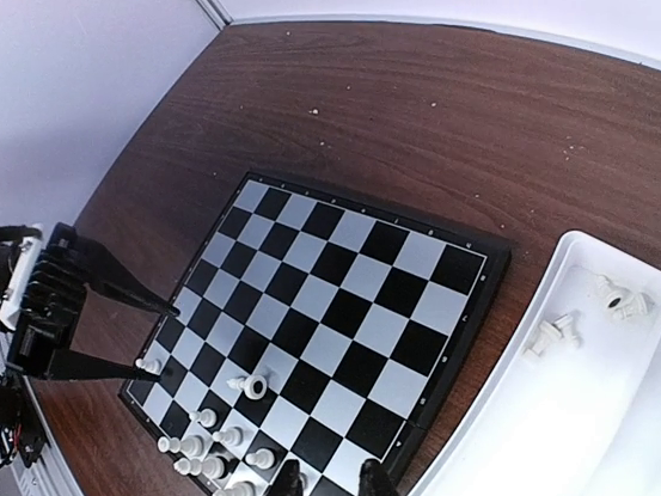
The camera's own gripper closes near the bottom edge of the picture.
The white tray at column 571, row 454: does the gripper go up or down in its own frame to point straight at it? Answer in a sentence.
In the gripper's frame, pointing straight at the white tray at column 571, row 454 requires the gripper to move down.
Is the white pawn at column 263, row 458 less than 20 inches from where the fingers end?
Yep
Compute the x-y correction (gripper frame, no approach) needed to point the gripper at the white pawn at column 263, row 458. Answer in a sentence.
It's 1.9 inches left and 6.2 inches down in the gripper's frame.
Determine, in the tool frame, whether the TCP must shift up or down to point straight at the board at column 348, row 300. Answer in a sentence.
In the gripper's frame, pointing straight at the board at column 348, row 300 requires the gripper to move down.
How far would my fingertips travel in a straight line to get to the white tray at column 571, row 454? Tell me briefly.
My estimate: 8.2 inches.
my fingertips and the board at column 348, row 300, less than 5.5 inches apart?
Nope
